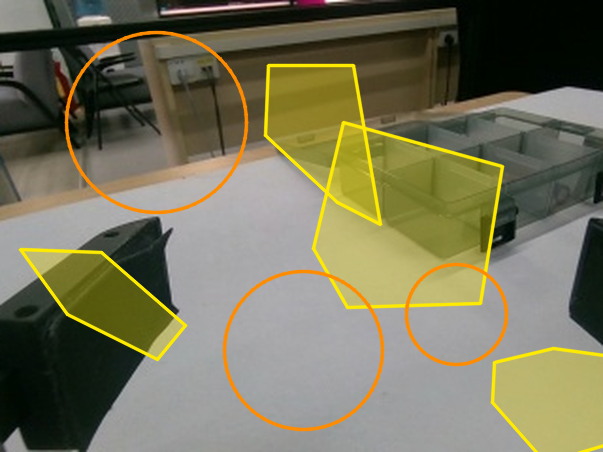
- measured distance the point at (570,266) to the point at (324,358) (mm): 161
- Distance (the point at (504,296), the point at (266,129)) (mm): 1455
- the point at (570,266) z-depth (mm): 236
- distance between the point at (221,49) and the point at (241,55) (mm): 75
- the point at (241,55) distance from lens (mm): 1449
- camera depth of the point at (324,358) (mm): 196
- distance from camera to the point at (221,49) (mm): 1411
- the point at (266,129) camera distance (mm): 1593
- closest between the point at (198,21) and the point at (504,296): point at (504,296)
